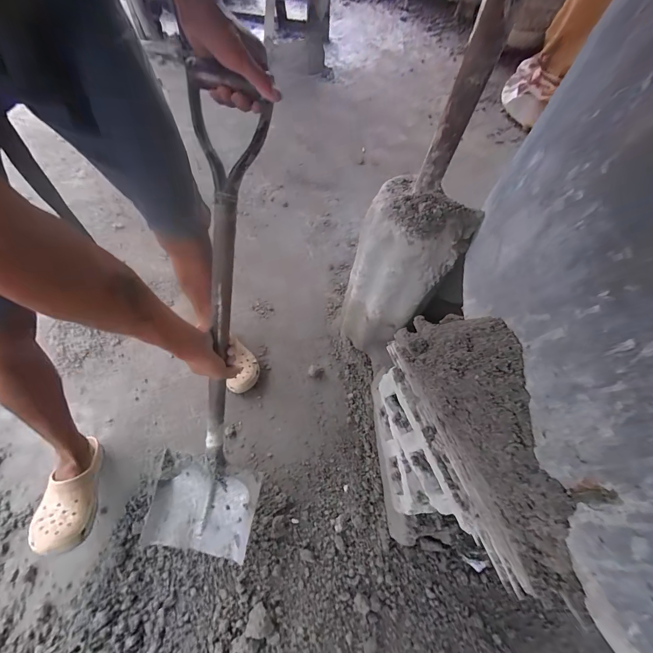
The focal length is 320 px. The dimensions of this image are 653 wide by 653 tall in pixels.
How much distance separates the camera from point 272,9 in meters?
1.891

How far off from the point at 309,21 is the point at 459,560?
2.647 meters

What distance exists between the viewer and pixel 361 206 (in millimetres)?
1475

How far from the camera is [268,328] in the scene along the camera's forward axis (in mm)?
1101

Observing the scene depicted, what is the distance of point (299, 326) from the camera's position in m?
1.128

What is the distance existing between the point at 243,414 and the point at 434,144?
2.684 ft

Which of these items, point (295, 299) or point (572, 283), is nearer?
point (572, 283)

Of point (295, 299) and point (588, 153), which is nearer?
point (588, 153)

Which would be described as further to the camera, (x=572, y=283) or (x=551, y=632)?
(x=551, y=632)

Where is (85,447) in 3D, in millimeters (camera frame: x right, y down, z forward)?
(-596, 299, 782)

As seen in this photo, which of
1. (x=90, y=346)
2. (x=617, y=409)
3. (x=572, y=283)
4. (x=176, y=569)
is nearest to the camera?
(x=617, y=409)

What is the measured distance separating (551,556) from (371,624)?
60.5 cm

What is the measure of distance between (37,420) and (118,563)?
40.6 centimetres

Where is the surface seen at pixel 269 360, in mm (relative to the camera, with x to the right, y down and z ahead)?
(-187, 112, 1035)

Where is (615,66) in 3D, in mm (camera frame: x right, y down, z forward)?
(269, -242, 296)

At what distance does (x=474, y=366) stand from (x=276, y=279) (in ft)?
2.973

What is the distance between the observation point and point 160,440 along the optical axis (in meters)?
0.902

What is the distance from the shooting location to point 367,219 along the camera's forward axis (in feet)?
2.217

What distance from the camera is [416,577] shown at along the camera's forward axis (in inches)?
31.90

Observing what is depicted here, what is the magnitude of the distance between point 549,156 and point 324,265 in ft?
3.032

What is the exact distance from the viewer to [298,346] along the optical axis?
1.081m

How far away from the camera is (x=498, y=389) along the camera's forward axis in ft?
1.324

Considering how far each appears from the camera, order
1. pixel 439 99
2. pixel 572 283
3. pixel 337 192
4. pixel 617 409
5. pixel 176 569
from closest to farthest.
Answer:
pixel 617 409 < pixel 572 283 < pixel 176 569 < pixel 337 192 < pixel 439 99
